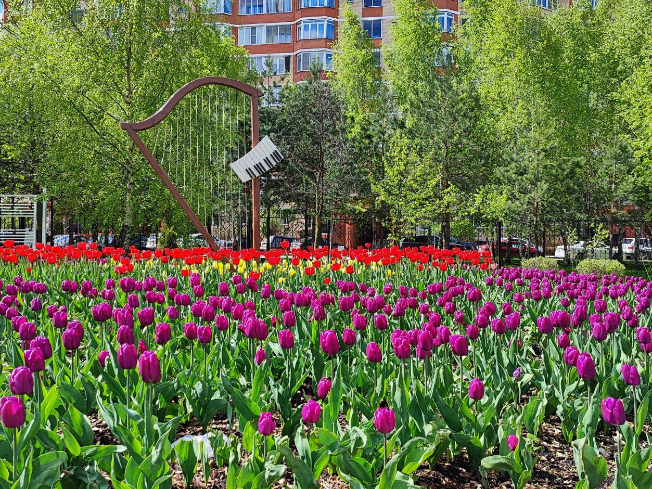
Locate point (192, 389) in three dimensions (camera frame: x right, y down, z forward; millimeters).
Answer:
(-605, 658, 2671)

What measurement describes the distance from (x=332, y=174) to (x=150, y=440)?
64.6ft

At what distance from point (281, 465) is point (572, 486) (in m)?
1.18

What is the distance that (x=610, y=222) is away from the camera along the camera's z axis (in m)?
13.9

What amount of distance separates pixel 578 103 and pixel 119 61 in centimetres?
1823

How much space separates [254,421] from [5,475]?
0.88 m

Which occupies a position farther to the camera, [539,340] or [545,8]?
[545,8]

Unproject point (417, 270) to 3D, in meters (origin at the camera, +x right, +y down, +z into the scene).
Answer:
(1.07, 0.30, 6.96)

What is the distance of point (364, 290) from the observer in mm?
5129

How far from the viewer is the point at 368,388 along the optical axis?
2.80 m

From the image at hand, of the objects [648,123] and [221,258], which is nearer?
[221,258]

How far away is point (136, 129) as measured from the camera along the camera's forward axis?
8.74 m

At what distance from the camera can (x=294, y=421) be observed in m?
2.49

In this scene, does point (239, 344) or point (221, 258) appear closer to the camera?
point (239, 344)

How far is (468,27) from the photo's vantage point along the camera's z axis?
2757 centimetres

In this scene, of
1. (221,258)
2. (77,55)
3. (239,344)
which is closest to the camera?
(239,344)

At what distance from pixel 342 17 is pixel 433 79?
14248 mm

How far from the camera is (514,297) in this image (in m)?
4.92

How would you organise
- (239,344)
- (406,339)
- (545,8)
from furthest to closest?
1. (545,8)
2. (239,344)
3. (406,339)

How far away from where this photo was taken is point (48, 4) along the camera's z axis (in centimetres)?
1582

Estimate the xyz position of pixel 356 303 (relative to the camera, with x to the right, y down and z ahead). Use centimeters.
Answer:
(23, 46, 460)

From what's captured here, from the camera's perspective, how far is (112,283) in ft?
16.7

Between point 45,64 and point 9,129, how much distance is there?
274 cm
